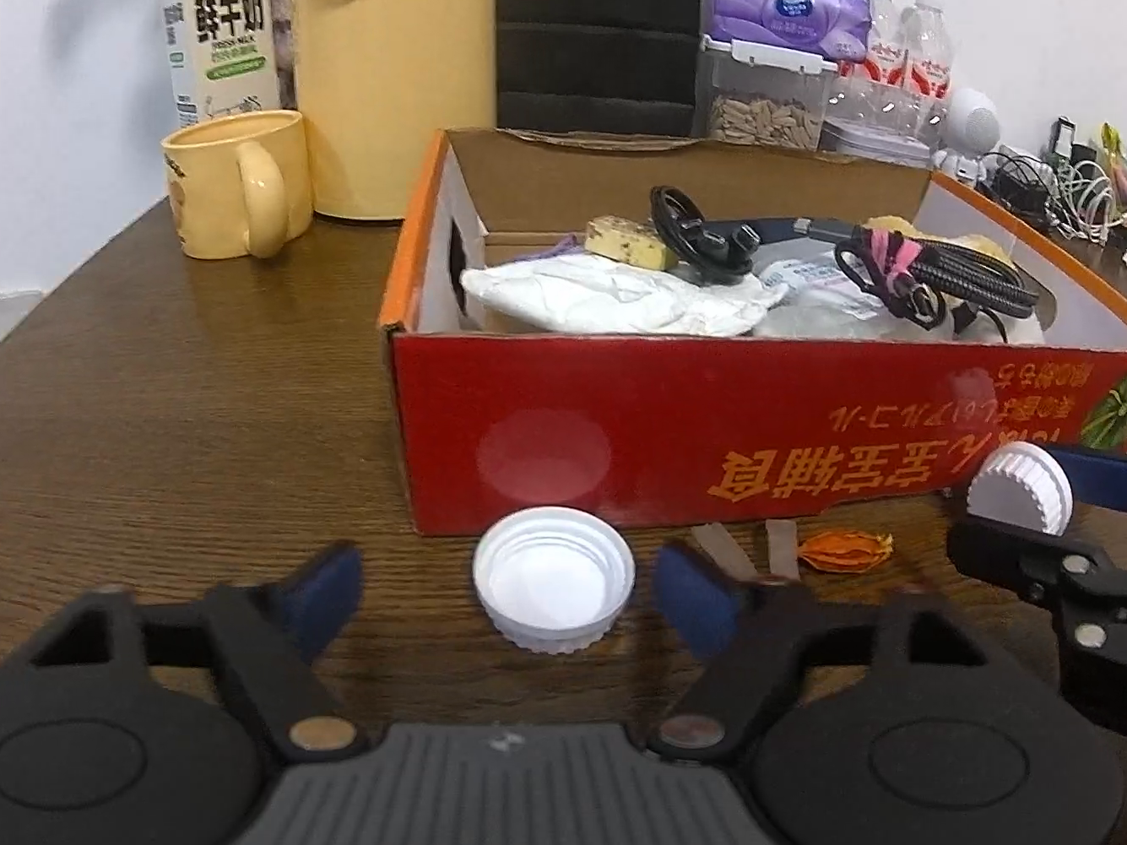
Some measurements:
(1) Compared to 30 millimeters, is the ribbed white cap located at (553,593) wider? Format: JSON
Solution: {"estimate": true}
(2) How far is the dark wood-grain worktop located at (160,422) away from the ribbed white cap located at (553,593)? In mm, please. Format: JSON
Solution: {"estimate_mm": 177}
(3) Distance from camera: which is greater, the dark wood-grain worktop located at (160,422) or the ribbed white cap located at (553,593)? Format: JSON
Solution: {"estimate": "dark wood-grain worktop"}
